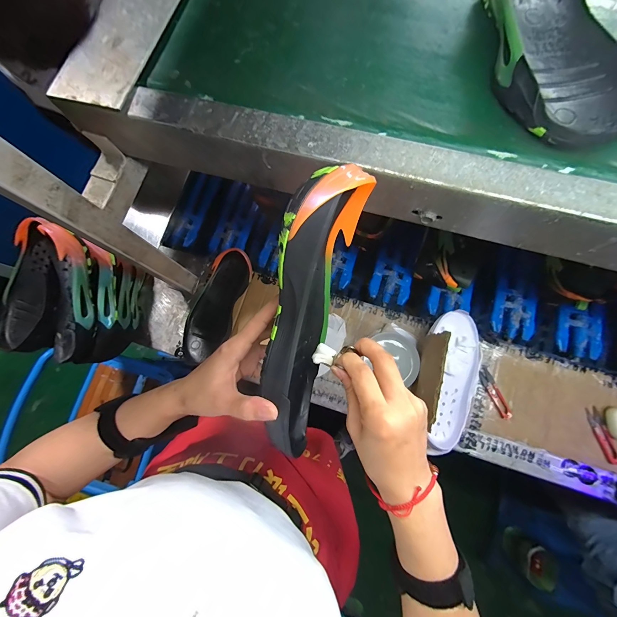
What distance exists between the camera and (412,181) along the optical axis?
0.27 m

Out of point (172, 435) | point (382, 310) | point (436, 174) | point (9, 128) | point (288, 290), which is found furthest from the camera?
point (9, 128)

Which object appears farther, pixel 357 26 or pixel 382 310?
pixel 382 310

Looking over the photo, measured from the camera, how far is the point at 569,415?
0.56 m

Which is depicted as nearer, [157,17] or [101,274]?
[157,17]

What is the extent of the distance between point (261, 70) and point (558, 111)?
292mm

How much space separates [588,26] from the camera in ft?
0.89

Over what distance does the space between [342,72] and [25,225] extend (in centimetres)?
64.0

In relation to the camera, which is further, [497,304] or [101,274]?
[497,304]

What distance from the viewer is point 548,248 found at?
0.31 meters

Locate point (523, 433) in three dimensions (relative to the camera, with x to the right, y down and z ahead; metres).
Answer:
(0.424, 0.247, 0.555)

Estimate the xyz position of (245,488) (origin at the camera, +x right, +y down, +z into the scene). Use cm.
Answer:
(-6.4, 18.3, 28.7)

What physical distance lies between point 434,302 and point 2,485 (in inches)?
28.17

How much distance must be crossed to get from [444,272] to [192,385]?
21.65 inches

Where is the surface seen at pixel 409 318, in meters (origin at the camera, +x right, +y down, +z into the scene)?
(0.218, 0.022, 0.612)

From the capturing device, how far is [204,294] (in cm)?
62.8

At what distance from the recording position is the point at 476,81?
0.29 metres

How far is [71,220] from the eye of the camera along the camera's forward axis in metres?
0.34

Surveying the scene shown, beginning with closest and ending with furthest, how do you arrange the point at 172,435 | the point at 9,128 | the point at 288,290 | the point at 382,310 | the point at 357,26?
the point at 288,290 → the point at 357,26 → the point at 172,435 → the point at 382,310 → the point at 9,128

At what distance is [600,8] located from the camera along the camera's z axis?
304mm

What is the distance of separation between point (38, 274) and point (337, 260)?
0.63 m

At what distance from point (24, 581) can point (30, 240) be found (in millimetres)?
630

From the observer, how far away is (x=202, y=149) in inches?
12.64
